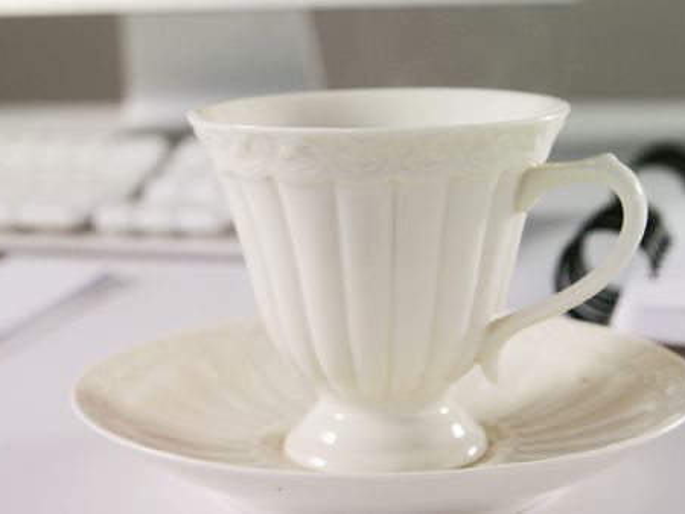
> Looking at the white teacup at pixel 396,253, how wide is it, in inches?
3.3
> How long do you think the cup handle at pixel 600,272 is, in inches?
2.1
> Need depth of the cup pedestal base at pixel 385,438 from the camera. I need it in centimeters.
44.8
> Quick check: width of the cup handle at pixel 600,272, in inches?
1.1
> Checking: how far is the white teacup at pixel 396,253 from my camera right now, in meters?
0.426
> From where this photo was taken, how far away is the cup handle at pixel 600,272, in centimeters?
43.4
